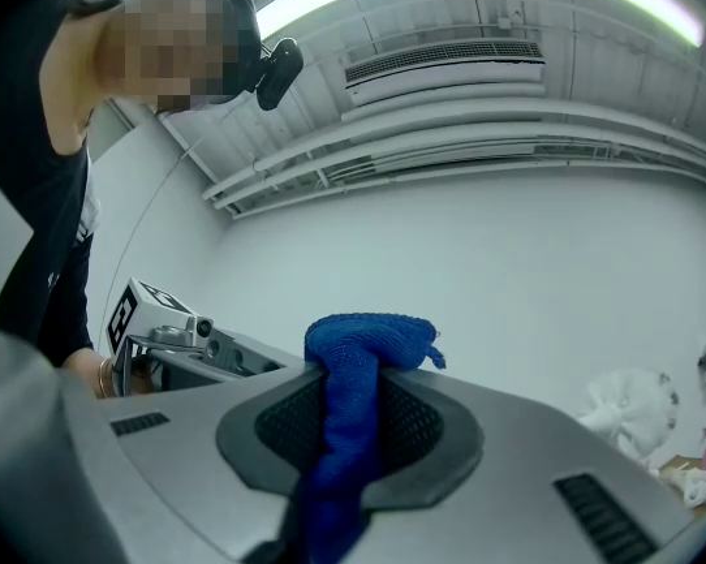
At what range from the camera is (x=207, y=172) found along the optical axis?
66.94 inches

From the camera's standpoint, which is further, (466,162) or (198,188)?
(198,188)

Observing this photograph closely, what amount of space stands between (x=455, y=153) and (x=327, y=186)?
3.456 ft

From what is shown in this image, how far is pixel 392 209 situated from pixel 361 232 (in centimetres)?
28.2

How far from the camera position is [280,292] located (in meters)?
1.33

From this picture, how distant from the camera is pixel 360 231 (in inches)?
52.08

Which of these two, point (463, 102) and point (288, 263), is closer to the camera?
point (463, 102)

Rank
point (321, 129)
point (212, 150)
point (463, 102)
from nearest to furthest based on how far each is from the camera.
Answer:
point (463, 102) < point (321, 129) < point (212, 150)

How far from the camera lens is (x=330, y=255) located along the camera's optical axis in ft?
4.33

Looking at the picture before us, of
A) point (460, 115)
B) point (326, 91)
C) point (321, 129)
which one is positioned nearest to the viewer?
point (460, 115)

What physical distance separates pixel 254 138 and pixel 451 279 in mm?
2095

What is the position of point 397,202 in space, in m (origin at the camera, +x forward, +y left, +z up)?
(1.319, -0.322, 0.568)

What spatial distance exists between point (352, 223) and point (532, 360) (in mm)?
1313

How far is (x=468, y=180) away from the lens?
3.860 feet

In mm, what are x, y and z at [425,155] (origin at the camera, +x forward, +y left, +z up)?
(1230, -532, 925)

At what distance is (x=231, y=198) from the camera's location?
5.913ft

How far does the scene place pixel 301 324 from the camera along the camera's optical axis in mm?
1137

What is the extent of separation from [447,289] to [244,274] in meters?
1.58

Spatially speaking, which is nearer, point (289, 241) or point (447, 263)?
point (447, 263)

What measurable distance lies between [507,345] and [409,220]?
89.5 centimetres

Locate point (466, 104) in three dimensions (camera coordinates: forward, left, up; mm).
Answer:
(788, -665, 1023)

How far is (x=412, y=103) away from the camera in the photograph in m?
0.92

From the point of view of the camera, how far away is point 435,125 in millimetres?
1024
